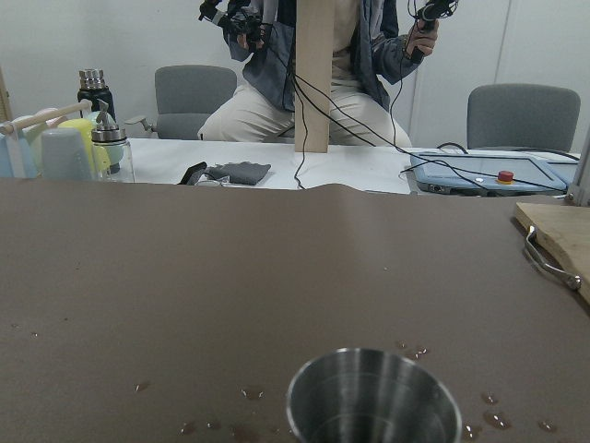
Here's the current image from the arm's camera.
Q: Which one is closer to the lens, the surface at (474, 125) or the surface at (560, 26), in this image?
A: Measured from the camera, the closer of the surface at (474, 125) and the surface at (560, 26) is the surface at (474, 125).
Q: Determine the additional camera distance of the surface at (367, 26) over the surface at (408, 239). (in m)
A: Measured from the camera, the surface at (367, 26) sits behind the surface at (408, 239) by 0.93 m.
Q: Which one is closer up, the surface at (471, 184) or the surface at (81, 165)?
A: From the camera's viewpoint, the closer of the surface at (471, 184) and the surface at (81, 165) is the surface at (81, 165).
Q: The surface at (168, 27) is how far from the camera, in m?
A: Along the camera's viewing axis, the surface at (168, 27) is 2.26 m out.
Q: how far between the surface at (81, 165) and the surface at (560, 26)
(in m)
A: Measured in 3D, the distance from the surface at (81, 165) to the surface at (560, 26) is 2.33 m.
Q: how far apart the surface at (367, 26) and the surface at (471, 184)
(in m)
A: The distance from the surface at (367, 26) to the surface at (471, 184) is 0.79 m.
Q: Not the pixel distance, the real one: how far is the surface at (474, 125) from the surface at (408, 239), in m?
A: As the crow flies, the surface at (474, 125) to the surface at (408, 239) is 1.46 m.
